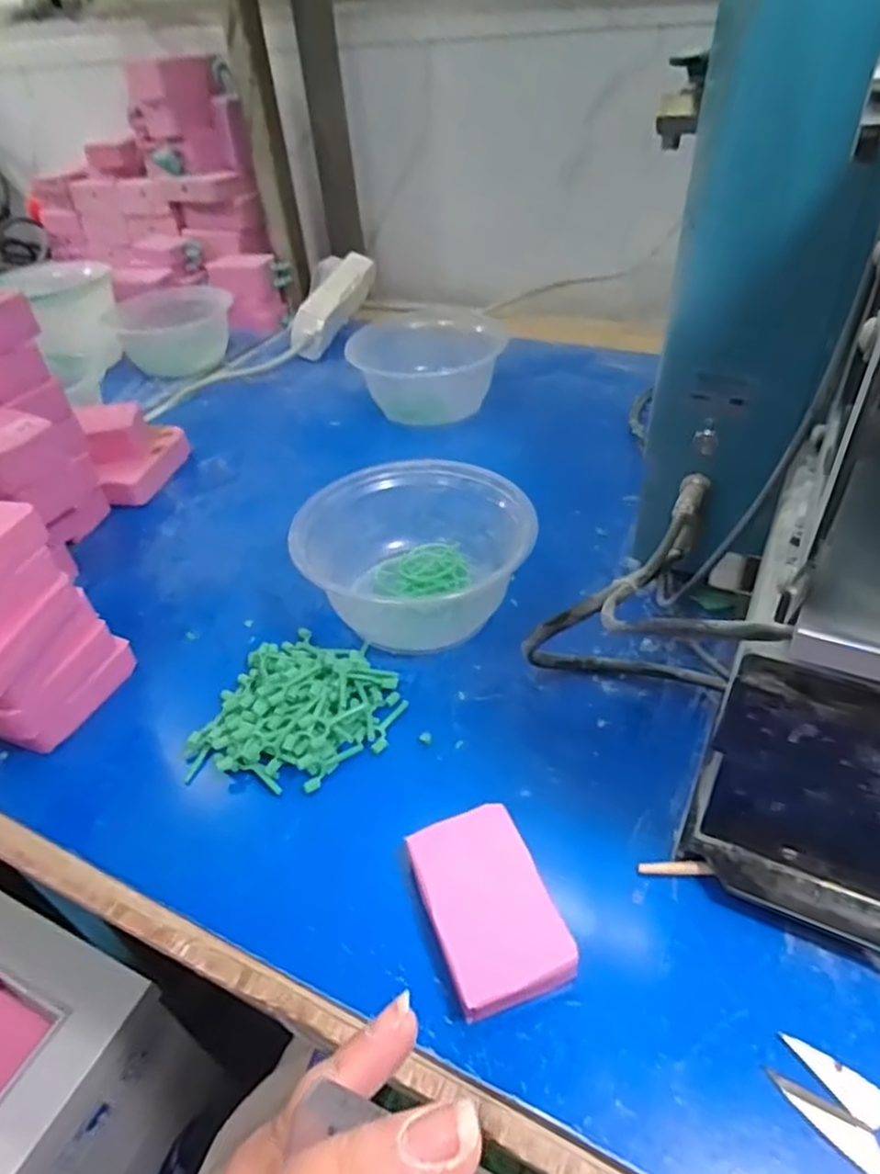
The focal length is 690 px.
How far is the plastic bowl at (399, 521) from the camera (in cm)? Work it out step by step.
Edge pixels: (287, 540), (536, 540)
True span ~ 15.0 cm
Span in pixels = 536 - 287 = 249 px
Depth = focal length * true span / span in pixels = 690 * 15.0 / 249 = 41.6 cm
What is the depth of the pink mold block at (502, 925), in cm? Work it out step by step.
Edge pixels: (457, 815), (528, 1000)
True span ~ 7.8 cm
Span in pixels = sqrt((528 - 457)**2 + (1000 - 815)**2) = 198 px
Depth = focal length * true span / span in pixels = 690 * 7.8 / 198 = 27.2 cm
